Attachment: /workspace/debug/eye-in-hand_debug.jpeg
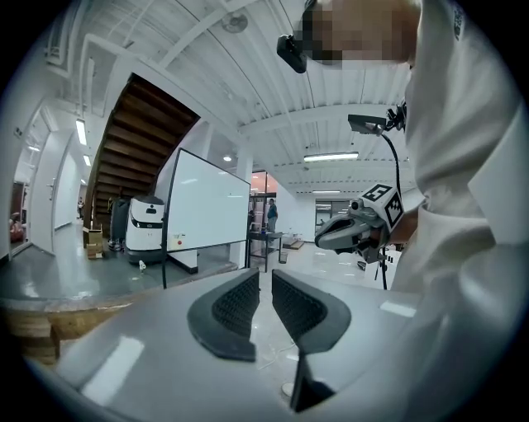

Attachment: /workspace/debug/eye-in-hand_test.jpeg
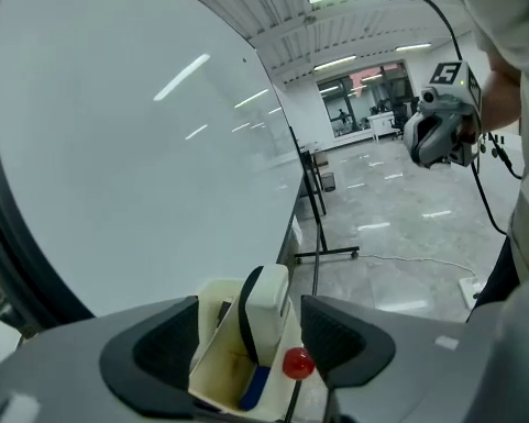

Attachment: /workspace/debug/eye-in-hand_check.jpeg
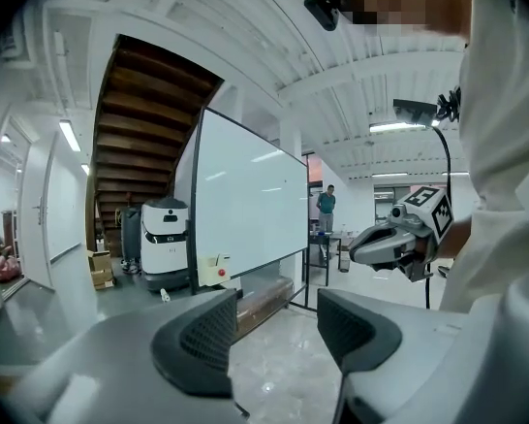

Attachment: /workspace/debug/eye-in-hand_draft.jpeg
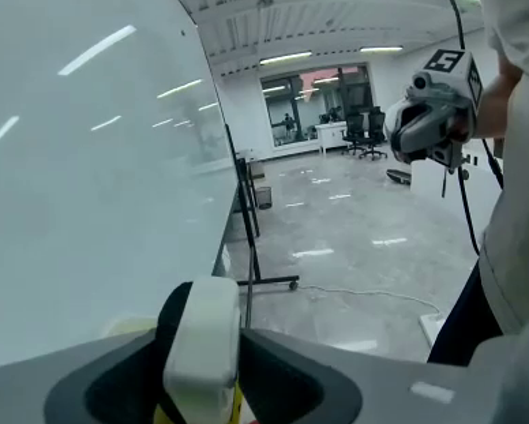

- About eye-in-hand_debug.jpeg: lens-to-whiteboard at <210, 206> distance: 1.28 m
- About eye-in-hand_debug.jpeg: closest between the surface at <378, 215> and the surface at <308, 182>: the surface at <378, 215>
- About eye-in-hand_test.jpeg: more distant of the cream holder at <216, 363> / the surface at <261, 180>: the surface at <261, 180>
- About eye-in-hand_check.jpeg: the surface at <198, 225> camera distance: 0.64 m
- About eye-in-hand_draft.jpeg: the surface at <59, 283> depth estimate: 0.08 m
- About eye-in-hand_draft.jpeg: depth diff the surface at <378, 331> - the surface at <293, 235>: -1.12 m
